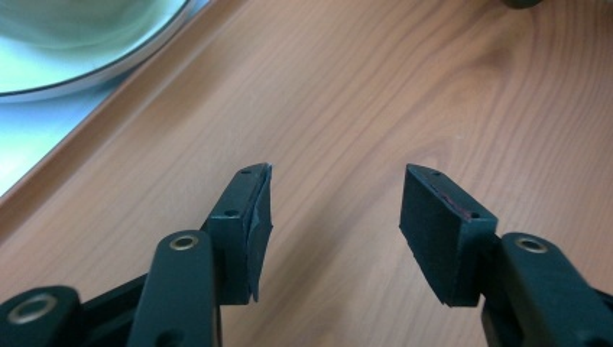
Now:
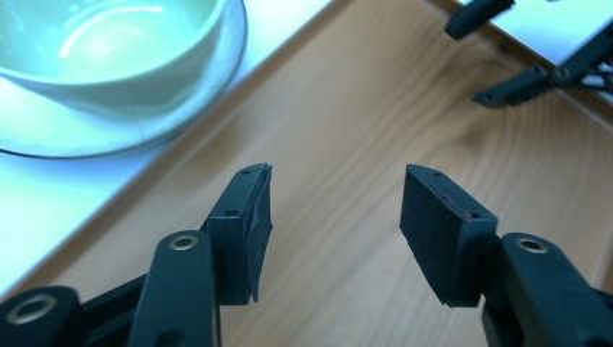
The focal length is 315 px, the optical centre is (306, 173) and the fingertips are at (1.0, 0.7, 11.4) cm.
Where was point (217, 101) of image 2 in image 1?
[181, 28]
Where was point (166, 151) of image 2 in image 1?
[122, 88]
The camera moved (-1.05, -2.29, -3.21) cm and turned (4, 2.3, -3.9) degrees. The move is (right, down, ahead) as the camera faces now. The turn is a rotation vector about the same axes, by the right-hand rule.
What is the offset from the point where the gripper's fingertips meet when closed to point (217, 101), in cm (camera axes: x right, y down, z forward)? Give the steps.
Same point in image 1: (181, 28)
Lens distortion: small
Corrected for the turn = (181, 28) rotated by (-4, -2.3, 3.9) degrees = (180, 43)
Shift in y = 43 - 101 = -58 px
Pixels from centre = 43 - 173 = -130 px
Depth = (focal length · move down - pixels from centre · move ahead) / shift = (315 · (-2.29) - (-130) · (-3.21)) / (-58) = (-721.35 - 417.3) / (-58) = -1138.65 / (-58) = 19.6 cm
Right of the camera = (x - centre x) · depth / focal length = (217 - 306) · 19.6 / 315 = -5.5 cm
Down from the camera = (y - centre y) · depth / focal length = (101 - 173) · 19.6 / 315 = -4.5 cm
Offset = (right, down, depth) - fingertips = (-5.5, -4.5, 19.6) - (1.0, 0.7, 11.4) = (-6.5, -5.2, 8.2) cm
Between the fingers? no
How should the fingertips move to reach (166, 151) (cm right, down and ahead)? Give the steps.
Same point in image 1: (122, 88)
Lens distortion: small
Corrected for the turn = (122, 88) rotated by (-4, -2.3, 3.9) degrees = (114, 97)
Shift in y = 97 - 151 = -54 px
Pixels from centre = 97 - 173 = -76 px
Depth = (focal length · move down - pixels from centre · move ahead) / shift = (315 · (-2.29) - (-76) · (-3.21)) / (-54) = (-721.35 - 243.96) / (-54) = -965.31 / (-54) = 17.9 cm
Right of the camera = (x - centre x) · depth / focal length = (166 - 306) · 17.9 / 315 = -8.0 cm
Down from the camera = (y - centre y) · depth / focal length = (151 - 173) · 17.9 / 315 = -1.3 cm
Offset = (right, down, depth) - fingertips = (-8.0, -1.3, 17.9) - (1.0, 0.7, 11.4) = (-9.0, -2.0, 6.5) cm
Between the fingers? no
